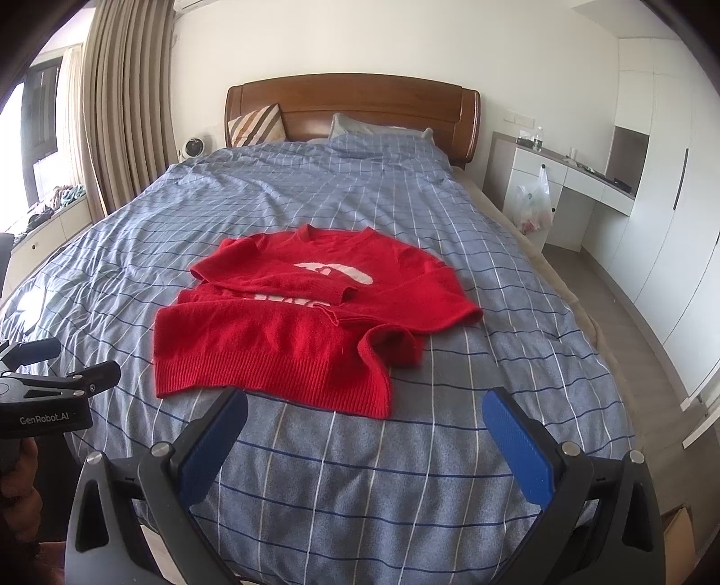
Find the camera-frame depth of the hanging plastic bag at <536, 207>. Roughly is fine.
around 1.4 m
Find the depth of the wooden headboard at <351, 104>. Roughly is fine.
around 1.4 m
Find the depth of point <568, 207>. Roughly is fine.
around 1.8 m
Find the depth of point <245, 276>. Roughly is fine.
around 0.4 m
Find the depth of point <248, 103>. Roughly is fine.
around 1.4 m
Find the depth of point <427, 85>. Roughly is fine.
around 1.3 m
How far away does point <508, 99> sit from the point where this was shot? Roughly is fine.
around 1.3 m
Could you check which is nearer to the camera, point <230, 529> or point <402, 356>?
point <230, 529>
